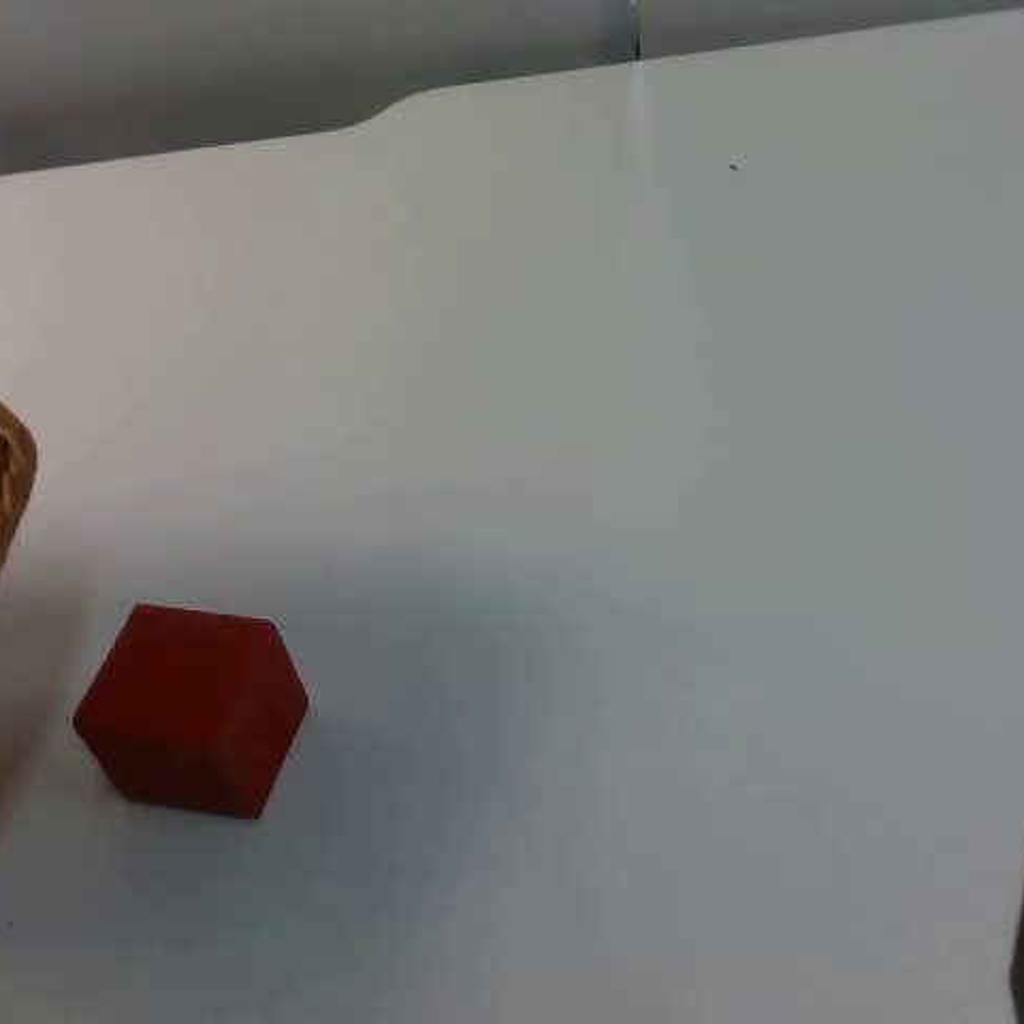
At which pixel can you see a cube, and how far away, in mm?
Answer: (190,709), 404 millimetres
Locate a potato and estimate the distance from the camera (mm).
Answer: No potato in view, so I can't say.
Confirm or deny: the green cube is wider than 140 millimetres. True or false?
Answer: This image doesn't seem to have a green cube in it.
